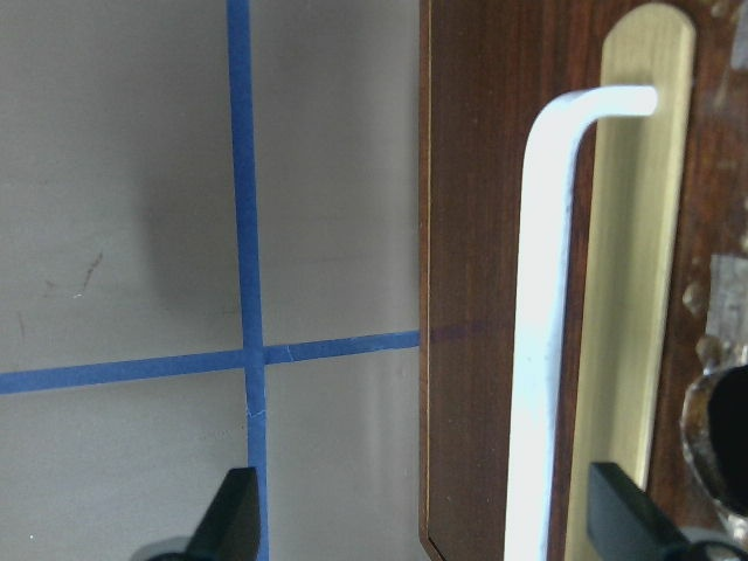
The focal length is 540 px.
How far must I translate sideways so my jaws align with the white bar handle located at x=544, y=329? -> 1.3 in right.
camera to the white bar handle located at x=544, y=329 distance pls -> 5.8 in.
